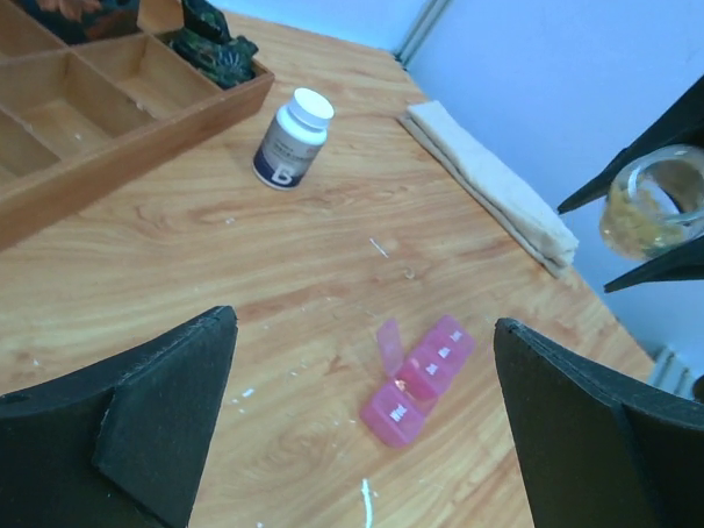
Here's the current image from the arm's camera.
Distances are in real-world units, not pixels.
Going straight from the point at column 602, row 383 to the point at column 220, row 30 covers 441 mm.
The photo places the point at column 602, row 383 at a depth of 88 mm.
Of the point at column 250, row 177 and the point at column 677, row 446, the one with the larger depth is the point at column 250, row 177.
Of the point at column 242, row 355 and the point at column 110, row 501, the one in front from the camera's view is the point at column 110, row 501.
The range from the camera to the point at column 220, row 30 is 418 mm.
